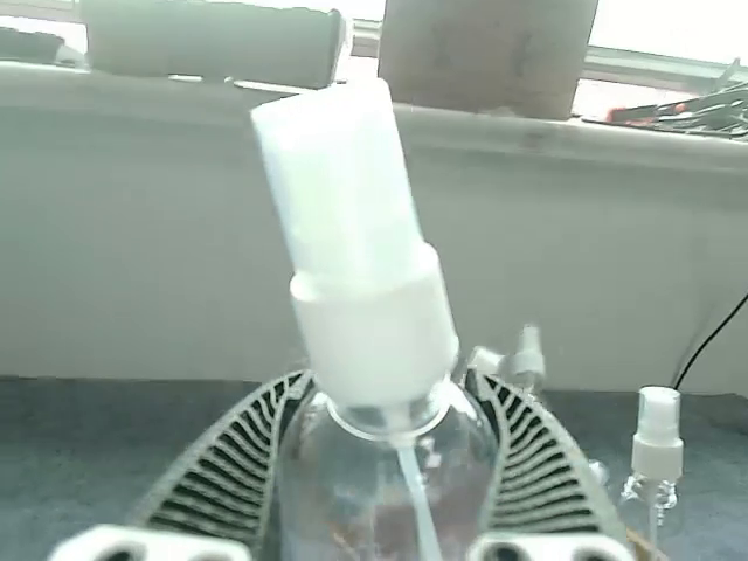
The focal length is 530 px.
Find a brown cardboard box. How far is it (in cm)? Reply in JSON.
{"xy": [469, 55], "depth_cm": 47.6}
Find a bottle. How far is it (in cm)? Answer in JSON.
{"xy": [388, 450], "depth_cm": 9.5}
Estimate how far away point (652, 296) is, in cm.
54.2
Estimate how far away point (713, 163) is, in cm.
50.0
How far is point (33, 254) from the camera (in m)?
0.456
